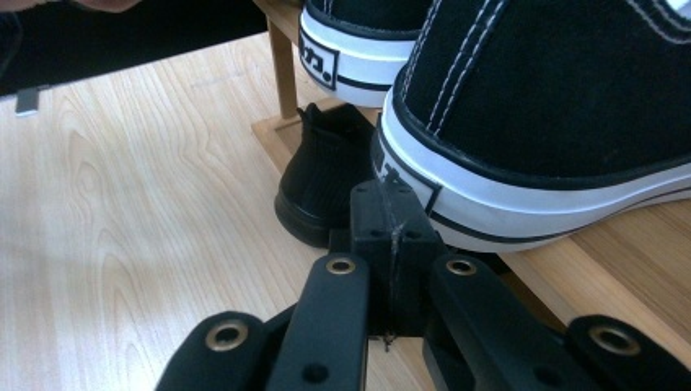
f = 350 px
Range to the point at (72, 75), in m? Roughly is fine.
Around 0.57 m.
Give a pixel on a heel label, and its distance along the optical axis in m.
(320, 57), 0.14 m
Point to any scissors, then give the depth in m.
I don't see any scissors in this image.
